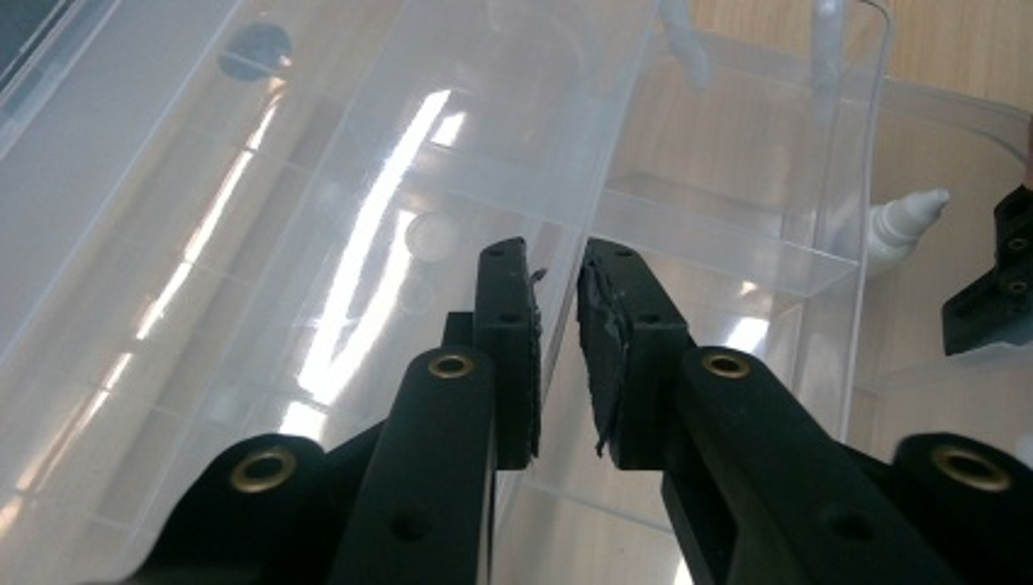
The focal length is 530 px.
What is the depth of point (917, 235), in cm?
23.7
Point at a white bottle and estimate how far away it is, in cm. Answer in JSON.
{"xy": [902, 218], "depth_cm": 23.4}
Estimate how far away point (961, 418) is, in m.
0.28
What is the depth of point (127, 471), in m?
0.26
